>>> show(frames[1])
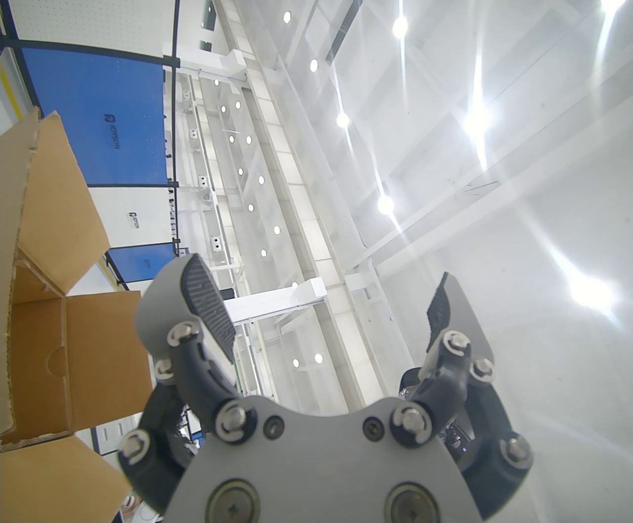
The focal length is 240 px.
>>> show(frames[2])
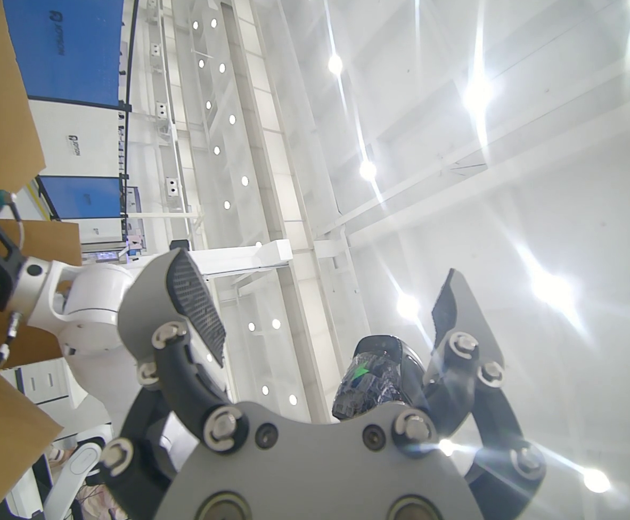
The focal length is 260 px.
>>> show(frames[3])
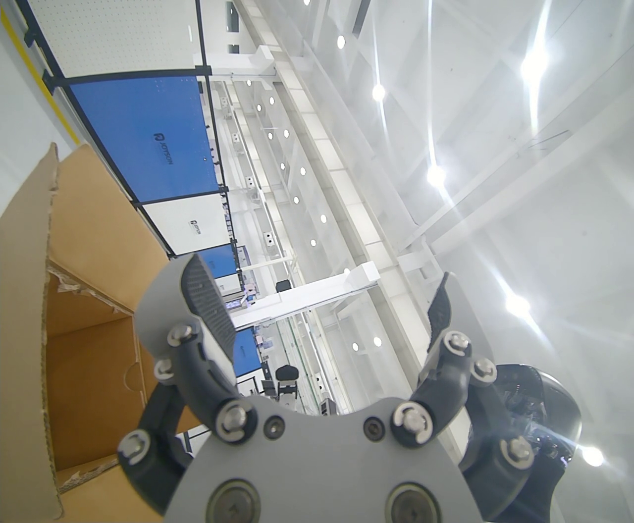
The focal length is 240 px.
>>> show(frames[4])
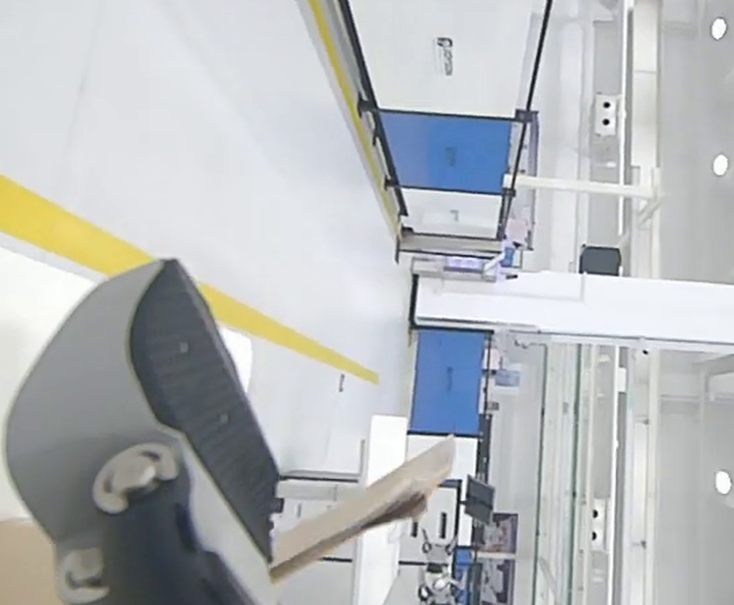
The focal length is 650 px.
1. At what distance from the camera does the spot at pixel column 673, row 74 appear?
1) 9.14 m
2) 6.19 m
2
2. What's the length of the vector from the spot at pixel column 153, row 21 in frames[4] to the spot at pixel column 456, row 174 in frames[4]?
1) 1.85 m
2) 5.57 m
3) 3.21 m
3
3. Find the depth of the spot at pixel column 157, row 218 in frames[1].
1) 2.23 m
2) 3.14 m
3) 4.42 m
2
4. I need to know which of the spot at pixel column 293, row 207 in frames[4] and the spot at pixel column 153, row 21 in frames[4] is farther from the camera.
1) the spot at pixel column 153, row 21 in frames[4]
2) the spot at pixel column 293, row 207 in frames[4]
2
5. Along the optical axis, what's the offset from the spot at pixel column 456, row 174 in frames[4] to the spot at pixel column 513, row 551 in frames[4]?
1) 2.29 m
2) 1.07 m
1
